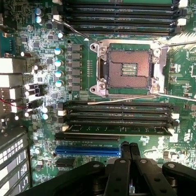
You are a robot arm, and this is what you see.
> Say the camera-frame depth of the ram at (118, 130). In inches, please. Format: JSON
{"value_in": 8.2}
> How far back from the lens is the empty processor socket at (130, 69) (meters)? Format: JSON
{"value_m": 0.211}
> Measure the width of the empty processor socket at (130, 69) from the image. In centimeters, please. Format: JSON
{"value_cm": 5.6}
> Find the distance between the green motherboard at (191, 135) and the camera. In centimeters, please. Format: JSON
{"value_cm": 22.8}
